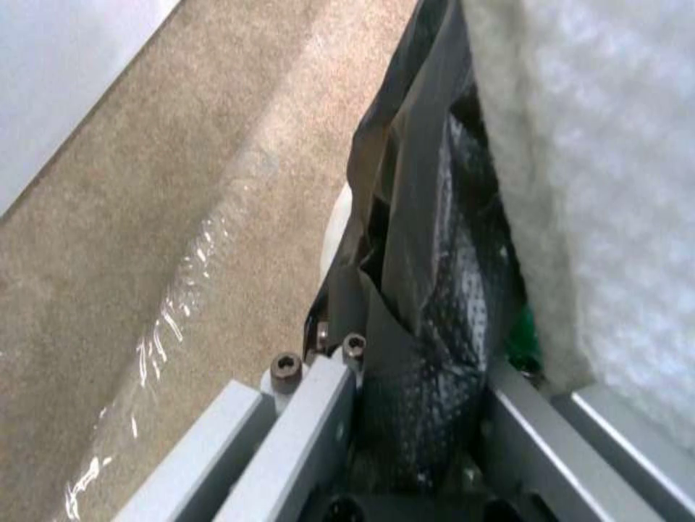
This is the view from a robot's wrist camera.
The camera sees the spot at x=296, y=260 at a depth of 43.1 centimeters.
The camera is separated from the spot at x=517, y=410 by 7.2 centimeters.
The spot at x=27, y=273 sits 32.5 centimeters from the camera.
